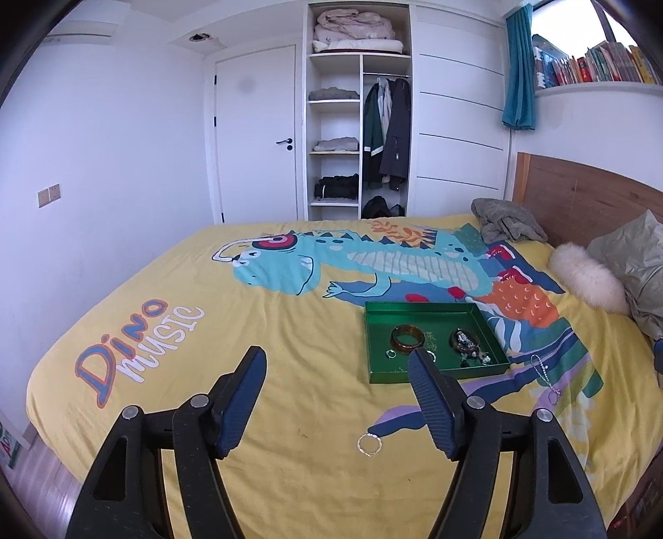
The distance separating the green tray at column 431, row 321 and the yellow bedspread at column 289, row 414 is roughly 39.9cm.
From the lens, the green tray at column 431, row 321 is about 59.6cm away.
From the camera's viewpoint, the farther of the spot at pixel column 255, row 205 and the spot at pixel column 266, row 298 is the spot at pixel column 255, row 205.
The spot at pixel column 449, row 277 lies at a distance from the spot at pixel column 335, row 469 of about 65.7cm.
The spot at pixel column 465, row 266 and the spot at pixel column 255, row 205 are 209.7cm apart.
